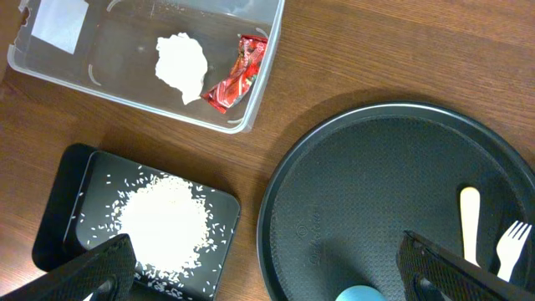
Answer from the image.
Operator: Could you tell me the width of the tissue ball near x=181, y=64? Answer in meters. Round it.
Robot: about 0.08 meters
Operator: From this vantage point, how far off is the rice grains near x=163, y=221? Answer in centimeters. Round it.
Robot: about 40 centimeters
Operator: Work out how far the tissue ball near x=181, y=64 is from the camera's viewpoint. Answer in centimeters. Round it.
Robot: about 39 centimeters
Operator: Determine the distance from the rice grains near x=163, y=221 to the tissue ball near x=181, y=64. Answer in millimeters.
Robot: about 231 millimeters
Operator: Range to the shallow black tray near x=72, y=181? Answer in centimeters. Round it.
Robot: about 41 centimeters
